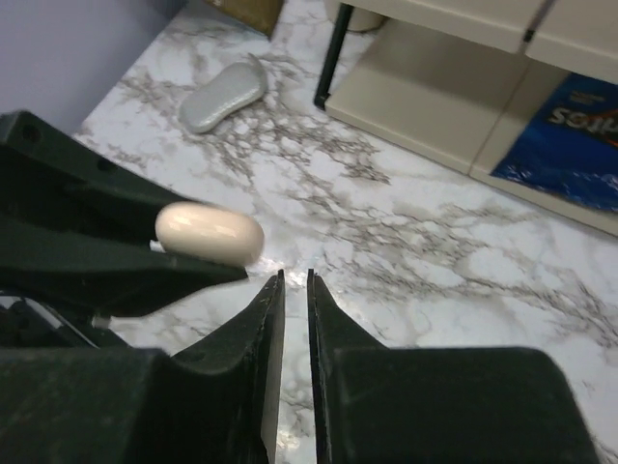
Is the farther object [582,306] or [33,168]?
[582,306]

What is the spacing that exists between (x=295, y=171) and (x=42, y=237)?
0.42 meters

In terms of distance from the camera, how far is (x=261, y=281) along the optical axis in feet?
1.69

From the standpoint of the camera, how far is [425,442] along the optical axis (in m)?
0.03

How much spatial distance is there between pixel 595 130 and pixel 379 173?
26.0 centimetres

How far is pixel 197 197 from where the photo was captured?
0.58 metres

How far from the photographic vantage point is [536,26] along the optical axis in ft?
1.00

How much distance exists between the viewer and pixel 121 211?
19.2cm

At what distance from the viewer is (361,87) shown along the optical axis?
0.57 m

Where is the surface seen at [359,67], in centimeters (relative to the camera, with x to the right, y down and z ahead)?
(7.4, -25.8, 58.4)

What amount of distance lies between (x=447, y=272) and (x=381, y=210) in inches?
4.67

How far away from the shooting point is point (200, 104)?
2.054 ft

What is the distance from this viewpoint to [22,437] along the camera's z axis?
30 mm

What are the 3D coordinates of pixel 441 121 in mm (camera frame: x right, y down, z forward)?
(181, -156, 524)

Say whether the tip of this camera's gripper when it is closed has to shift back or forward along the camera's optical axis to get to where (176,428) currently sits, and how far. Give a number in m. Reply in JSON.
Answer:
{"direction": "back", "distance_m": 0.103}

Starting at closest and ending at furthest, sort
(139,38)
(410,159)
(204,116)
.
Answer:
(410,159) < (204,116) < (139,38)

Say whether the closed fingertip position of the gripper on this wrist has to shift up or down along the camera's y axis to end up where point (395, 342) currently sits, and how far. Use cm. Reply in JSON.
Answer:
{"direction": "down", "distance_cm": 11.1}

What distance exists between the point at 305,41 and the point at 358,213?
0.34 m

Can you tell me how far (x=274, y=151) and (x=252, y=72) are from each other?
15.3 centimetres

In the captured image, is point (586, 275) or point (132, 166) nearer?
point (586, 275)

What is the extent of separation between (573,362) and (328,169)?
38.2cm

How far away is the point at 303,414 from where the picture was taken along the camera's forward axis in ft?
1.46

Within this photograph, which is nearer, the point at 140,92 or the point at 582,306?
the point at 582,306

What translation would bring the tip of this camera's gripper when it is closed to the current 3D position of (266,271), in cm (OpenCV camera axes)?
(-5.6, 3.1, 37.0)

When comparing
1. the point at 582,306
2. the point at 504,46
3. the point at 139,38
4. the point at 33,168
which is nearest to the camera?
the point at 33,168

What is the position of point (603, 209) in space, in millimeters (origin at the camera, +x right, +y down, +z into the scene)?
(321, -27, 413)

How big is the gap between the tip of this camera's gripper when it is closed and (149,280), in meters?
0.08
